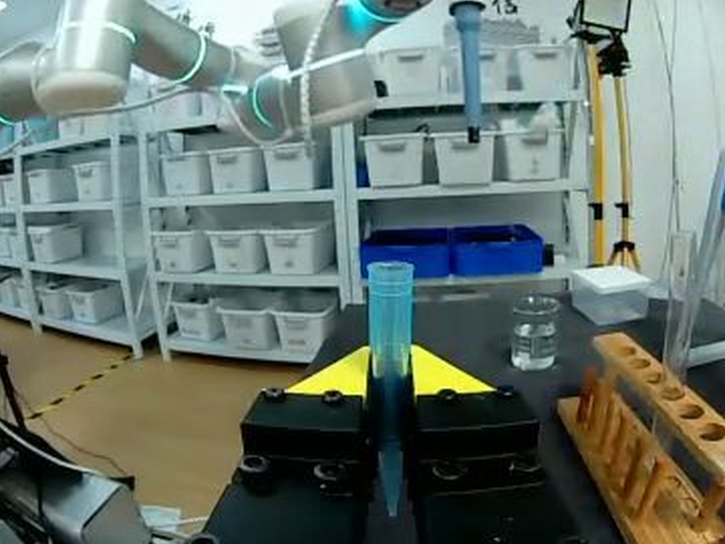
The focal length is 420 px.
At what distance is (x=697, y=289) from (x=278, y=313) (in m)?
1.963

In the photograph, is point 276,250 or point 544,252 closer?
point 544,252

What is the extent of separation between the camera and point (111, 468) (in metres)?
1.313

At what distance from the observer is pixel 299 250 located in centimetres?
206.3

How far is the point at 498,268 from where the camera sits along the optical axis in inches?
72.64

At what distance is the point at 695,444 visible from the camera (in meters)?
0.187

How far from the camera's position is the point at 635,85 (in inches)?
80.14

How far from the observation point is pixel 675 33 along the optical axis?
1.887 m

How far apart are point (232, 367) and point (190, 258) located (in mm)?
646

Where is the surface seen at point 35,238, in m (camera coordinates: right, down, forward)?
(-2.397, -0.111, 2.428)

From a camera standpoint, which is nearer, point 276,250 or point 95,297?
point 276,250

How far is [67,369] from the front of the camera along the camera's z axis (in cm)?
208.0

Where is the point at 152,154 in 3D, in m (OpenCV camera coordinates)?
(-1.385, -0.708, 2.450)

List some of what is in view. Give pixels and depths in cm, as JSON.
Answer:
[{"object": "tube", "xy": [681, 301], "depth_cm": 22.6}]

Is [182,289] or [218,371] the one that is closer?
[218,371]

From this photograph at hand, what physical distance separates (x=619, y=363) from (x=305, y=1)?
0.513 metres

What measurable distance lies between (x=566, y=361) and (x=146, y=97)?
2445 millimetres

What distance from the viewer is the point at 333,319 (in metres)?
2.215
